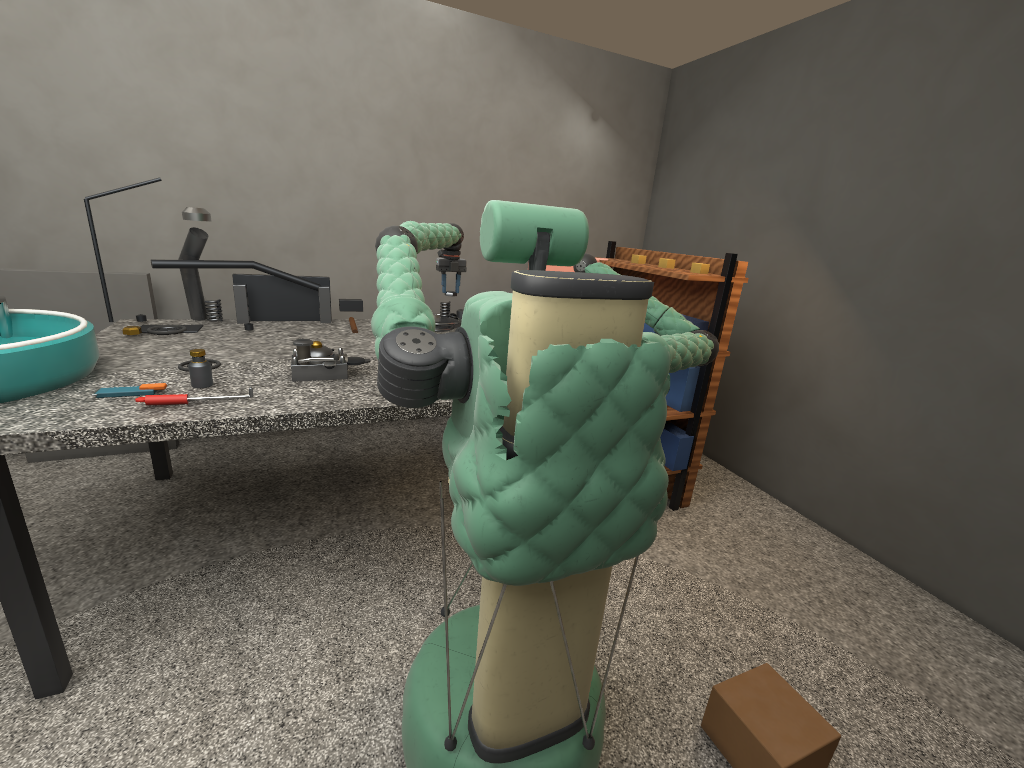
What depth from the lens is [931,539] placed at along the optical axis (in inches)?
74.83

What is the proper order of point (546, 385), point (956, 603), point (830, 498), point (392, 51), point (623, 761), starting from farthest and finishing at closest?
point (392, 51), point (830, 498), point (956, 603), point (623, 761), point (546, 385)

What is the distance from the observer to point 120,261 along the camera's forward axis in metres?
2.261

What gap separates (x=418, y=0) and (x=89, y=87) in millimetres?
1590

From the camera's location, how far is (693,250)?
298.2 centimetres

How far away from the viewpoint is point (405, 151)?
102.22 inches

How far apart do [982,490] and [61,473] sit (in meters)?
4.027

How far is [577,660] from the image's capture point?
97.1 cm

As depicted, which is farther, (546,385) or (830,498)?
(830,498)

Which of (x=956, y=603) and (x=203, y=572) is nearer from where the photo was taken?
(x=203, y=572)

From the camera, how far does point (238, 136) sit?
2.282m

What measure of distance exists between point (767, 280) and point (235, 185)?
2868 millimetres

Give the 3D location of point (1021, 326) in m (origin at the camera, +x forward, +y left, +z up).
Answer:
(1.624, -1.814, 0.205)

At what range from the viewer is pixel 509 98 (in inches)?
107.12

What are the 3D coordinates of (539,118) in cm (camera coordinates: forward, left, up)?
(282.7, -17.0, 164.6)

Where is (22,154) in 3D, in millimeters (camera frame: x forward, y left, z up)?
(2009, 2156, 1011)

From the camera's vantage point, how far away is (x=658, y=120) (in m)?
3.144

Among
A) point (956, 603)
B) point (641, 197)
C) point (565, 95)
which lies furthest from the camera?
point (641, 197)

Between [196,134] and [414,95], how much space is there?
110.8cm

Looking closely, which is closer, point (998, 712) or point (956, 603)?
point (998, 712)

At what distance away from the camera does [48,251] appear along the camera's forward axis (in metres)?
2.146

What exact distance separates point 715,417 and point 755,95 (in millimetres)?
1844

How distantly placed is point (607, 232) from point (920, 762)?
9.738 feet
